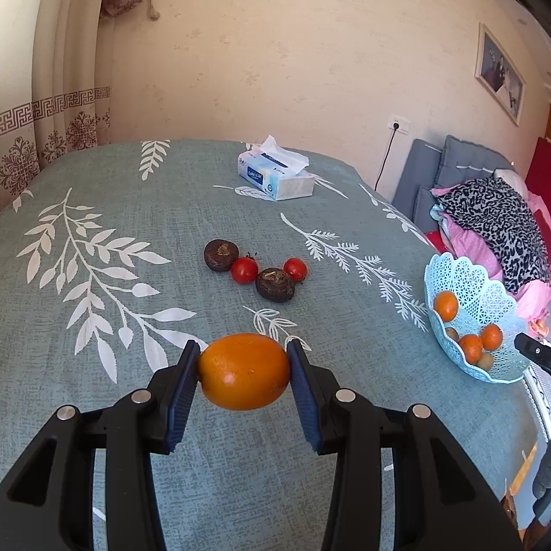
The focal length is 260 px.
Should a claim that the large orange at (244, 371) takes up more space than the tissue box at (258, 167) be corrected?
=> yes
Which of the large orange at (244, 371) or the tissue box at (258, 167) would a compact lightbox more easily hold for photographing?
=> the large orange
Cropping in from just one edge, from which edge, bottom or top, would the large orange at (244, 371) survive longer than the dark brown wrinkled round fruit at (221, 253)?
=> top
